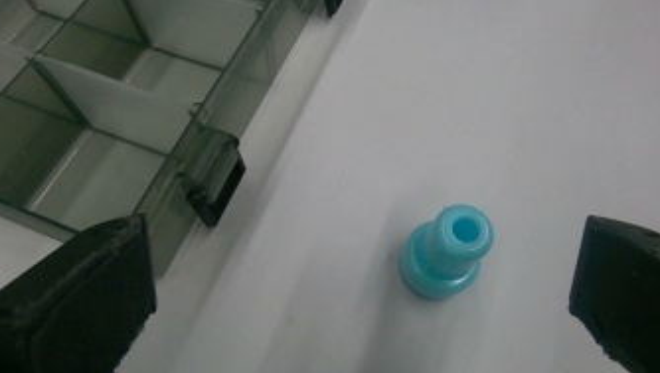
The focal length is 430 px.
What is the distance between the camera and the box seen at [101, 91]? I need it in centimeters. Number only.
14.6
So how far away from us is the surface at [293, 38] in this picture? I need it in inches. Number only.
7.8
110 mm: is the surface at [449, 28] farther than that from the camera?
Yes.
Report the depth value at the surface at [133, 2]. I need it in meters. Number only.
0.177
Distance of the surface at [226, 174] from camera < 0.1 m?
No.
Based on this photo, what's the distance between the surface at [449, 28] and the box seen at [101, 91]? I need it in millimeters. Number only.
159
